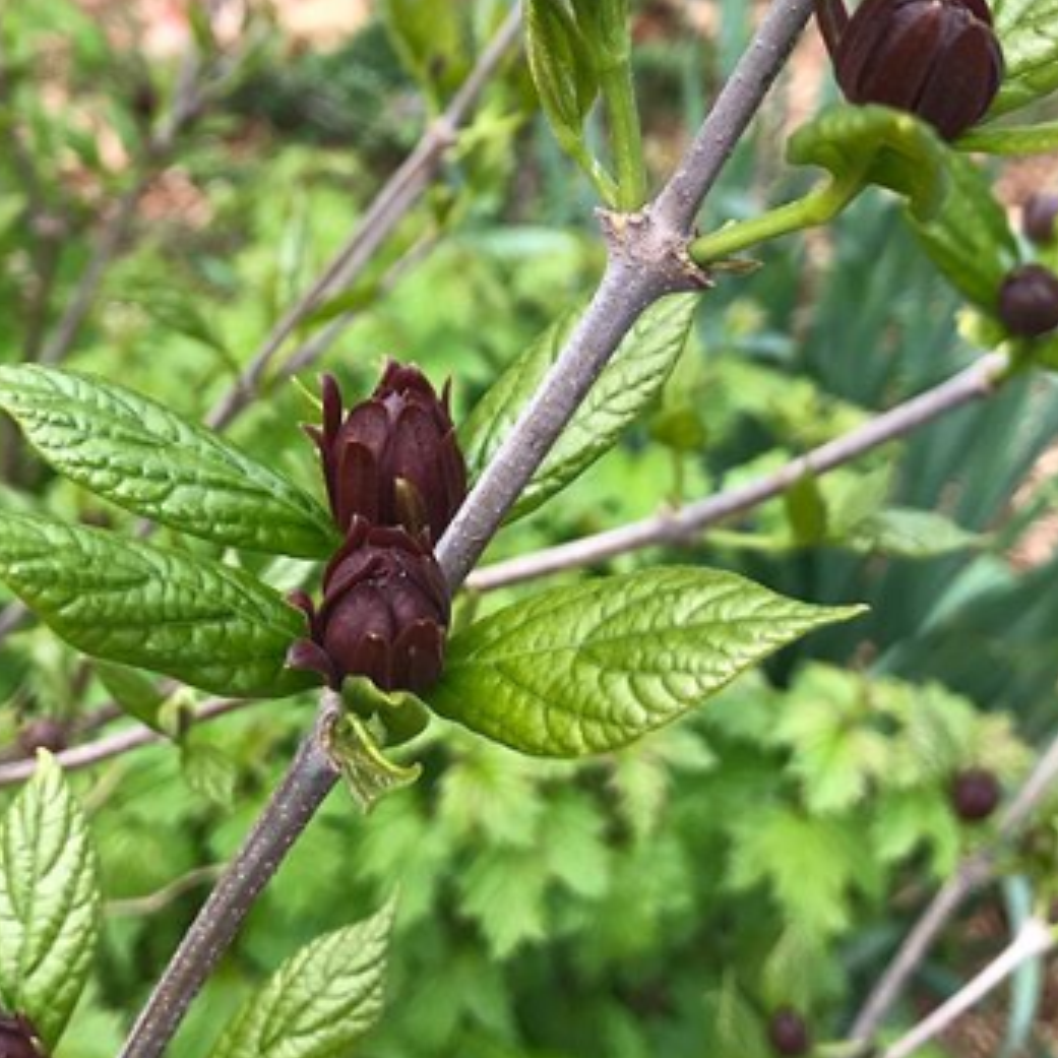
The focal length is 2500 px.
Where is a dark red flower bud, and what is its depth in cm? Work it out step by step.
Pixel: (391, 455)
Edges: (330, 376), (431, 538)
Size in the image = √((431 - 330)² + (538 - 376)²) = 191 px
Real size ≈ 1.8 cm
Distance = focal length · real size / size in the image = 2500 · 1.8 / 191 = 23.6 cm
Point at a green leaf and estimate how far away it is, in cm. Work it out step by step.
Pixel: (614, 657)
Edges: (428, 702), (861, 608)
Size in the image = √((861 - 428)² + (702 - 608)²) = 443 px
Real size ≈ 4.1 cm
Distance = focal length · real size / size in the image = 2500 · 4.1 / 443 = 23.1 cm
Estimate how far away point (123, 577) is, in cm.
24.1
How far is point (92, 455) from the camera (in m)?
0.246
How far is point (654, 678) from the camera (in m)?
0.226
